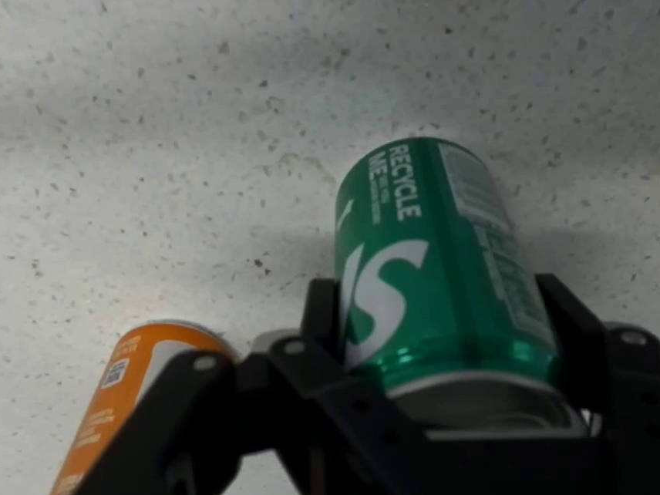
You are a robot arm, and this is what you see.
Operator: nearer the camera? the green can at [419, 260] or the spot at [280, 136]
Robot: the green can at [419, 260]
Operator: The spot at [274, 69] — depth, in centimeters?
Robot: around 17.5 centimeters
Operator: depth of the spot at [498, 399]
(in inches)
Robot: around 4.5 inches
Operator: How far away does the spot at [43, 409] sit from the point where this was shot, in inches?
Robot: around 11.2 inches
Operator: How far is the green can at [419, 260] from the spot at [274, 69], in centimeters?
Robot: around 8.0 centimeters
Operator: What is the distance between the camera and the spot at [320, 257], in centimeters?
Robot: around 21.9 centimeters
